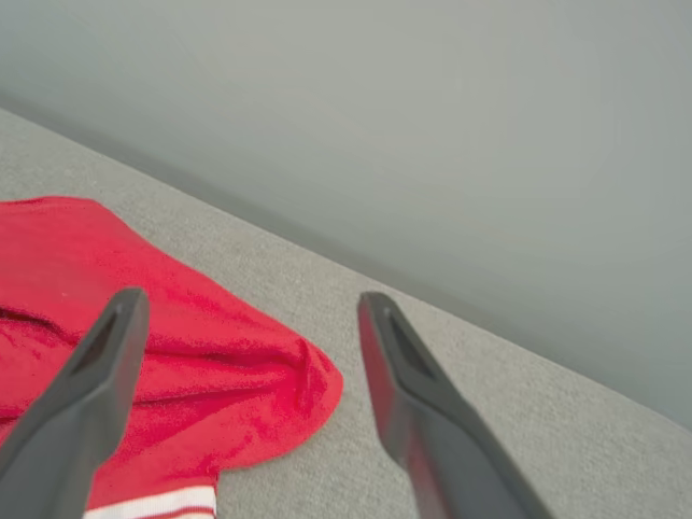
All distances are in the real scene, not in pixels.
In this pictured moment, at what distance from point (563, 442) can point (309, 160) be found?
12.79 inches

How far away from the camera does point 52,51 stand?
0.568m

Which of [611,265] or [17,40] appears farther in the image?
[17,40]

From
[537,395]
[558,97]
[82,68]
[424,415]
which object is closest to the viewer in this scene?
[424,415]

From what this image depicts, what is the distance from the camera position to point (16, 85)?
0.637 meters

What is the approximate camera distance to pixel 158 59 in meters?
0.519

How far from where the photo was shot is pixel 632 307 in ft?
1.675

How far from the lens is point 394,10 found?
40.4cm

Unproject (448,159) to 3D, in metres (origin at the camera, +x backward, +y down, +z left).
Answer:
(-0.476, -0.084, -0.084)

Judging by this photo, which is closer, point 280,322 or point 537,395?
point 280,322

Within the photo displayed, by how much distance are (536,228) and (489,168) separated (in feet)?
0.229

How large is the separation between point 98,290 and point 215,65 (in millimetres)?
303

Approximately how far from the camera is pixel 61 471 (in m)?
0.064

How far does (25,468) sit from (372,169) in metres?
0.471

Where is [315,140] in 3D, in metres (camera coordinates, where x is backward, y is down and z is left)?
(-0.515, -0.114, 0.030)

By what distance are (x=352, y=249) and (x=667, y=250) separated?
0.900 ft

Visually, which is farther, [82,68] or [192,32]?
[82,68]

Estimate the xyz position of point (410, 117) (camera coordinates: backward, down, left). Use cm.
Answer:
(-46.2, -11.8, -5.2)

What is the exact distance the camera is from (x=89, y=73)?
1.874 ft

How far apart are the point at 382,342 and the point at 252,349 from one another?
0.210 metres

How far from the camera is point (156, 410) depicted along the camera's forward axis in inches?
10.58

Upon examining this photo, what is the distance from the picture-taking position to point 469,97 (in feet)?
1.411

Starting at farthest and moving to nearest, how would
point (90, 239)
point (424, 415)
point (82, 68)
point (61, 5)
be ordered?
point (82, 68) → point (61, 5) → point (90, 239) → point (424, 415)
